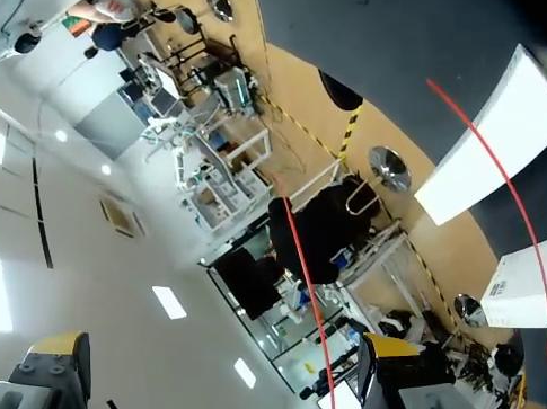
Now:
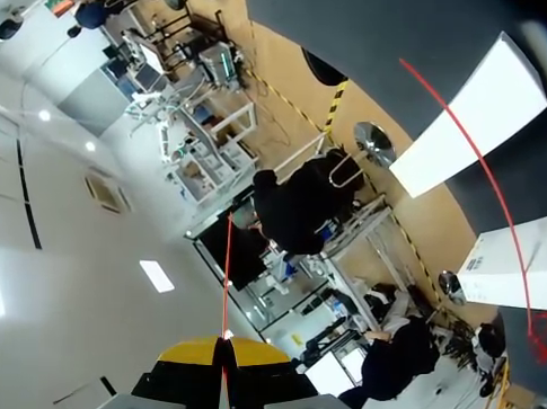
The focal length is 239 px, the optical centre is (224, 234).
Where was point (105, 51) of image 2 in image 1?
[121, 74]
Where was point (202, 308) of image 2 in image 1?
[214, 335]
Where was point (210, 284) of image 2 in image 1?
[223, 312]
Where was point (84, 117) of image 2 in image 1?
[100, 140]
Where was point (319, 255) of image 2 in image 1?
[335, 284]
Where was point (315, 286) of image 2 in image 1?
[329, 315]
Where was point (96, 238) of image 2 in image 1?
[109, 261]
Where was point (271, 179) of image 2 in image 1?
[286, 207]
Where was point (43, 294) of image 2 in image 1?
[52, 313]
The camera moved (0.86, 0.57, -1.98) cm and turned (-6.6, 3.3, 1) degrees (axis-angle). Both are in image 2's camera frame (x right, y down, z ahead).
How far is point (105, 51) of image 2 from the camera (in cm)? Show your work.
Same point in image 1: (121, 74)
Lens distortion: too large to triangulate
Estimated depth ~ 329.3 cm
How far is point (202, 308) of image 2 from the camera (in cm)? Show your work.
Same point in image 1: (214, 335)
Lens distortion: too large to triangulate
Estimated depth ~ 441.1 cm
